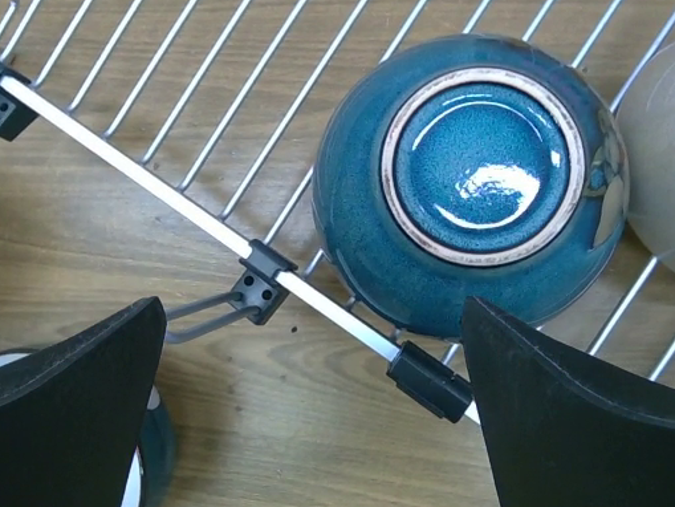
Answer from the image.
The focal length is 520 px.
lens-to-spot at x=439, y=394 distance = 180 millimetres
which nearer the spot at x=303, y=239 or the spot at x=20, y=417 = the spot at x=20, y=417
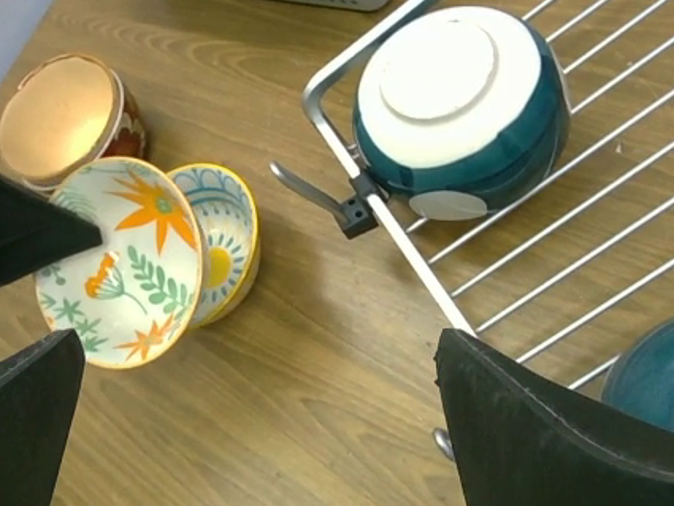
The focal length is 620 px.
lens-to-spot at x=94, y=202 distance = 373 millimetres
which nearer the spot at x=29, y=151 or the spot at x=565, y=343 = the spot at x=565, y=343
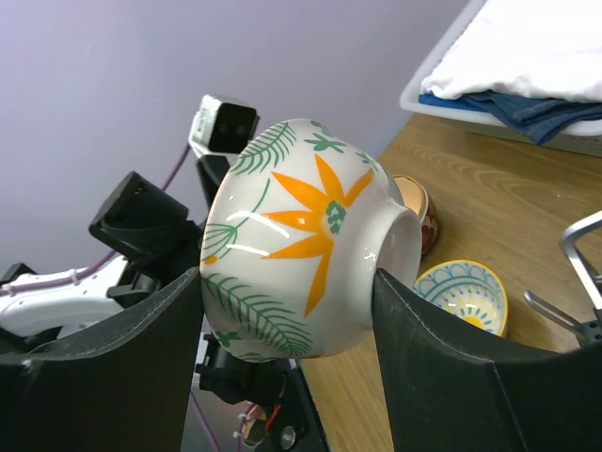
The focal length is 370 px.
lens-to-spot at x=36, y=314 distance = 414 millimetres
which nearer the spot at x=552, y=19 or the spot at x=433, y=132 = the spot at x=552, y=19
